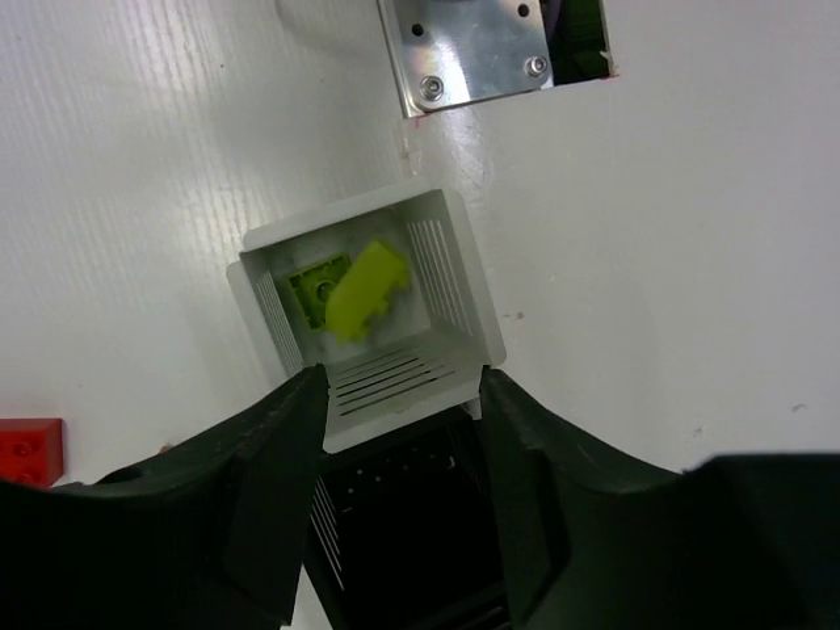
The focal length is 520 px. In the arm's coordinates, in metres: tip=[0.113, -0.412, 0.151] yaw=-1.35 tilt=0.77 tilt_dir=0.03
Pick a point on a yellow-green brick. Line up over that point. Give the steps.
Yellow-green brick: pixel (365, 292)
Where the gripper would land: (368, 323)
Gap right in the picture: about -0.001 m
Gap up in the picture: about 0.017 m
Picture right, in the arm's axes = (cos(yaw), sin(yaw)) = (cos(-1.35), sin(-1.35)) = (0.219, -0.976)
Picture up, in the arm's axes = (-sin(yaw), cos(yaw)) = (0.976, 0.219)
Move = gap right * picture right + gap up * picture up = -0.001 * (0.219, -0.976) + 0.017 * (0.976, 0.219) = (0.016, 0.005) m
New position = tip + move = (0.113, -0.412) + (0.016, 0.005) = (0.129, -0.407) m
Distance to move = sqrt(0.016^2 + 0.005^2) = 0.017 m
Lined up already (within 0.02 m)? 0.017 < 0.02, so yes
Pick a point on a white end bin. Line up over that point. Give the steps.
White end bin: pixel (453, 263)
Where the gripper would land: (368, 323)
Gap right in the picture: about 0.029 m
Gap up in the picture: about 0.032 m
Picture right, in the arm's axes = (cos(yaw), sin(yaw)) = (cos(-1.35), sin(-1.35)) = (0.219, -0.976)
Picture up, in the arm's axes = (-sin(yaw), cos(yaw)) = (0.976, 0.219)
Move = gap right * picture right + gap up * picture up = 0.029 * (0.219, -0.976) + 0.032 * (0.976, 0.219) = (0.038, -0.021) m
New position = tip + move = (0.113, -0.412) + (0.038, -0.021) = (0.151, -0.433) m
Distance to move = sqrt(0.038^2 + (-0.021)^2) = 0.043 m
Lined up already (within 0.02 m)? 0.043 >= 0.02, so no
